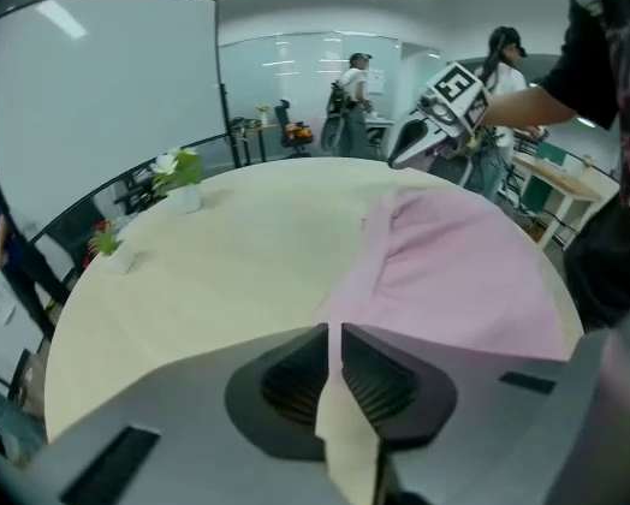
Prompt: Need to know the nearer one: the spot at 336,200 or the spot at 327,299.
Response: The spot at 327,299.

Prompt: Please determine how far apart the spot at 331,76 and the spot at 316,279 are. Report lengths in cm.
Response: Roughly 373.6 cm.

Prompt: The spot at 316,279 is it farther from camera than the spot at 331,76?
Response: no

